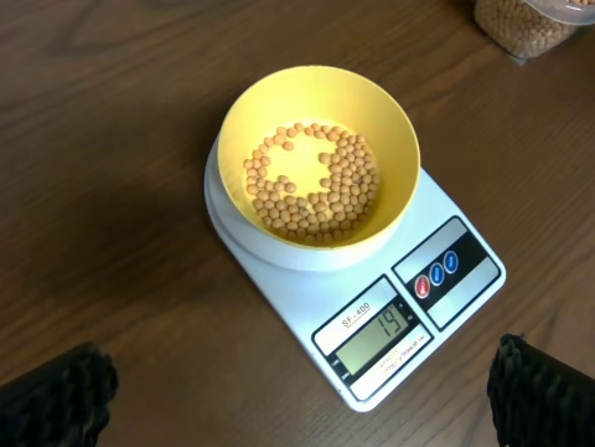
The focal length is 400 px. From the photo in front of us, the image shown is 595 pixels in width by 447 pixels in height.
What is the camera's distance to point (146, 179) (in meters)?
0.312

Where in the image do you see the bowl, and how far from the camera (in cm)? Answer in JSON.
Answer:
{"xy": [317, 236], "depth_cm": 26.1}

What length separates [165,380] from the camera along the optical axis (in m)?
0.266

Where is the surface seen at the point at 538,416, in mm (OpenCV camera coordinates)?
(49, 39, 80)

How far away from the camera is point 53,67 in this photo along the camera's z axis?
338 mm

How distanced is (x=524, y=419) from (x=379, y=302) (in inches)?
7.50

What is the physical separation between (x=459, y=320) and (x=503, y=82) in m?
0.232

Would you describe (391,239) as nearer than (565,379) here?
No

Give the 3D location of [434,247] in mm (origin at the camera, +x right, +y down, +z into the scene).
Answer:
(99, 17, 290)

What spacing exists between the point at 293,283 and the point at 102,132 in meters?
0.197

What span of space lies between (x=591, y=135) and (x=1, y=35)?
0.527 metres

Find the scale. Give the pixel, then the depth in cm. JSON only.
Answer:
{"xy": [458, 248], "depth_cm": 29.2}

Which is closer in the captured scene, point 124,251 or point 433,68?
point 124,251

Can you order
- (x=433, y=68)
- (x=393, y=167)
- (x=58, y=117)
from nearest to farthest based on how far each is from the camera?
(x=393, y=167) < (x=58, y=117) < (x=433, y=68)

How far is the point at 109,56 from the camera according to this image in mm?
346

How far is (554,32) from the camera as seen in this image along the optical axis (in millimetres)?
335

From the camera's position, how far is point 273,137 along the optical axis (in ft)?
0.936

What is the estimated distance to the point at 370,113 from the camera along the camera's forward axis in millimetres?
270

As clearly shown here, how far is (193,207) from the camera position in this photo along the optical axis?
30.7 cm
